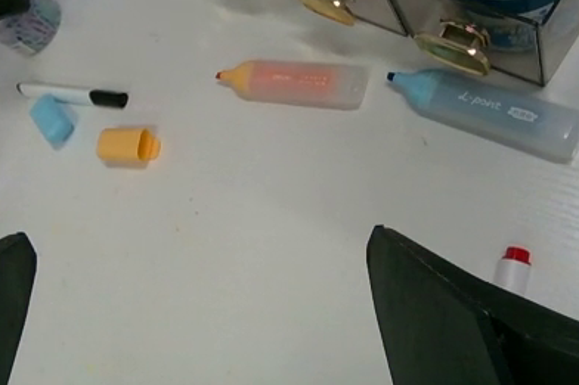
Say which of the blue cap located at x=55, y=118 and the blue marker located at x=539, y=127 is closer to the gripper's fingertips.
the blue marker

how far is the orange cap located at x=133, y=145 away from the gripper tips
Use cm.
26.2 centimetres

